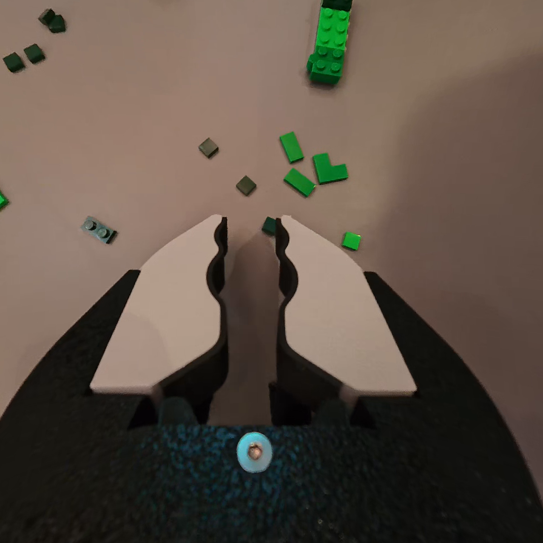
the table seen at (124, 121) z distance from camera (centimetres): 15
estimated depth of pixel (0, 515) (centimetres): 5
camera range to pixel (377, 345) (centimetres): 8
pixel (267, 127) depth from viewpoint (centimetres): 16
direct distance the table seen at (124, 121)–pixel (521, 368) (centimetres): 24
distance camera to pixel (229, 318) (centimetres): 16
